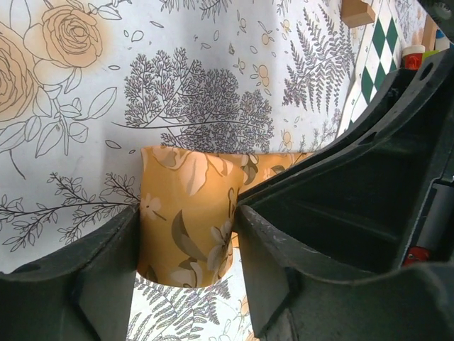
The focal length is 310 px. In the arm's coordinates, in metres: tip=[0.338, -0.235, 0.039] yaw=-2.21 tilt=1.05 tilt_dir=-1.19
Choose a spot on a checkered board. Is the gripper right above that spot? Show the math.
Checkered board: pixel (379, 55)
Spot straight below the gripper: (189, 212)
Gap right in the image ~ 0.339 m
Gap up in the image ~ 0.160 m
Image right, in the arm's axes = (cos(yaw), sin(yaw)) = (cos(-2.21), sin(-2.21)) = (-0.597, -0.803)
Image up, in the arm's axes = (-sin(yaw), cos(yaw)) = (0.803, -0.597)
Move = gap right * image right + gap up * image up = 0.339 * (-0.597, -0.803) + 0.160 * (0.803, -0.597) = (-0.074, -0.368) m
New position = tip + move = (0.338, -0.235) + (-0.074, -0.368) = (0.264, -0.603) m
Length of the move = sqrt((-0.074)**2 + (-0.368)**2) = 0.375 m
Lined up (within 0.02 m)? 0.375 >= 0.02, so no
